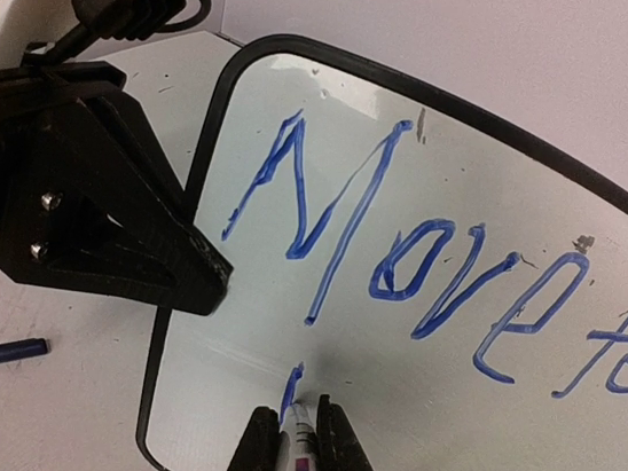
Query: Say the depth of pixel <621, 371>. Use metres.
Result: around 0.106 metres
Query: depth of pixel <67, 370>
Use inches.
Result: around 8.4 inches
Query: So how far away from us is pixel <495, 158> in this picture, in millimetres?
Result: around 101 millimetres
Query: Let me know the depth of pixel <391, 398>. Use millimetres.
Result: around 130 millimetres
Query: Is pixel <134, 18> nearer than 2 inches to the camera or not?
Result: no
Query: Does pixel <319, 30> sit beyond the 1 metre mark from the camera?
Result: no
